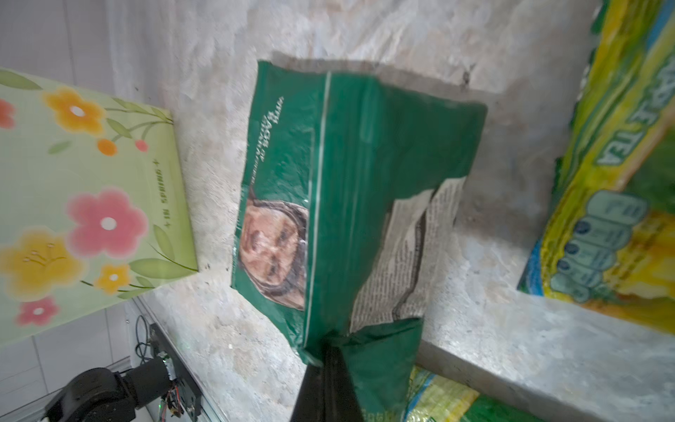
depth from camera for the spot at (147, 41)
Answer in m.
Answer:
0.341 meters.
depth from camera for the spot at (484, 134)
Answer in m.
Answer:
0.117 meters.
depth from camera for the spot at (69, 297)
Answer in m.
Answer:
0.236 meters.
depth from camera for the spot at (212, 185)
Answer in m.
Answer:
0.285 meters.
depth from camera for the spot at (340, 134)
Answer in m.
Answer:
0.078 meters.
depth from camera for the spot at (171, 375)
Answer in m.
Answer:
0.445 meters.
